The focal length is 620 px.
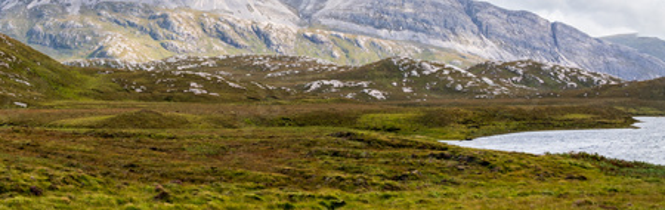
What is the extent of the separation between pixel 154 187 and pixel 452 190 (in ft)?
68.6

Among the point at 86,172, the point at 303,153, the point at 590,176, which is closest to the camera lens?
the point at 86,172

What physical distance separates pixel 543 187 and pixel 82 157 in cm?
4002

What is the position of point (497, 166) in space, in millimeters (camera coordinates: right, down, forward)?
(17101, 6276, 62195)

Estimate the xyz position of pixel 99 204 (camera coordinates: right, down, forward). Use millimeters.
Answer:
(-11648, 5066, 33618)

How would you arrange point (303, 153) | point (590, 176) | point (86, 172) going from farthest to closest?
point (303, 153)
point (590, 176)
point (86, 172)

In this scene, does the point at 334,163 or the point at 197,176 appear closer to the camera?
the point at 197,176

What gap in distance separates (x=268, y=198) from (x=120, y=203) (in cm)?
808

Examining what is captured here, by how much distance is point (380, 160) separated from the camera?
67.2 m

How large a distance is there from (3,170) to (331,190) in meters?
20.4

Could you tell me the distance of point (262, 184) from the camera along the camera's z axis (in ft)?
155

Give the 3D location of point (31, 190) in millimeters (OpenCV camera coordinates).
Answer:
(-16102, 4591, 36297)

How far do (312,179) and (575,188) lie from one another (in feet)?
69.0

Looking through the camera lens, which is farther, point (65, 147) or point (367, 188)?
point (65, 147)

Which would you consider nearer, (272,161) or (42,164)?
(42,164)

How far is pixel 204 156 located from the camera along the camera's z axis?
226 ft

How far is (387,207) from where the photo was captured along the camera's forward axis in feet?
114

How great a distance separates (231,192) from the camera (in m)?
40.9

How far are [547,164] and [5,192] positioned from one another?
50742 millimetres

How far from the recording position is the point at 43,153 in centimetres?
5856

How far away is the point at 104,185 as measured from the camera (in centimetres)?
4174

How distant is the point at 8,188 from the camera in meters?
36.1

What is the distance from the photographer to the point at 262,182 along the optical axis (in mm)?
48030
